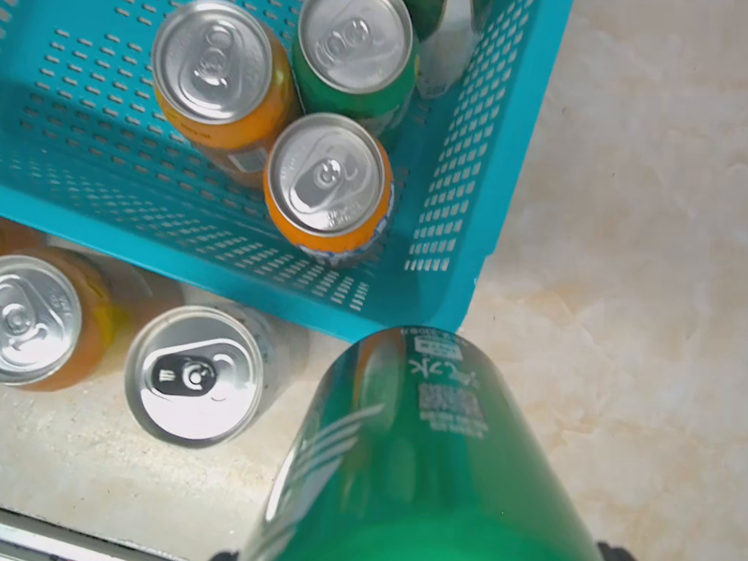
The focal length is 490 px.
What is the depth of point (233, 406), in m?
0.197
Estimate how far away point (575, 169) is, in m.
0.361
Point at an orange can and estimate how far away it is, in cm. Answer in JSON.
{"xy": [220, 64], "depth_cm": 22.2}
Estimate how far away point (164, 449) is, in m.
0.328
